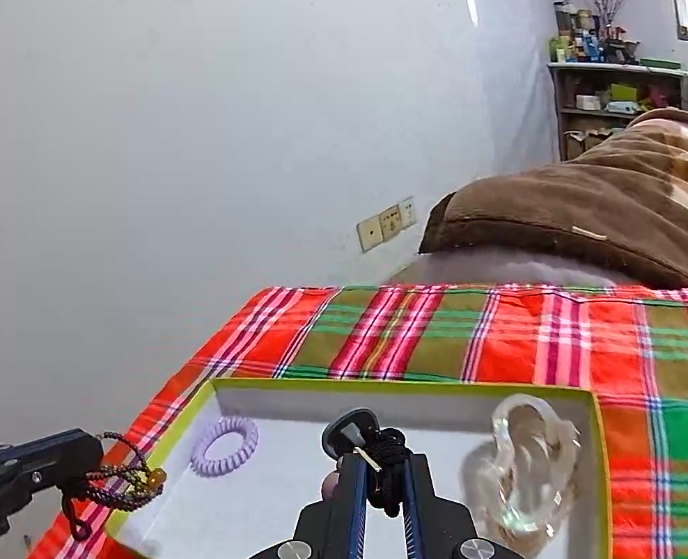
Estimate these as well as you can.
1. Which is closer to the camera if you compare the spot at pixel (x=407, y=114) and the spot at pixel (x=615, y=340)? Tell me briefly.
The spot at pixel (x=615, y=340) is the nearer one.
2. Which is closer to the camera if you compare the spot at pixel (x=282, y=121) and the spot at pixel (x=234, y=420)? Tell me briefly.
The spot at pixel (x=234, y=420) is the nearer one.
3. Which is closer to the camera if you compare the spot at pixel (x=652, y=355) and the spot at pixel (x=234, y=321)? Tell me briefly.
The spot at pixel (x=652, y=355) is the nearer one.
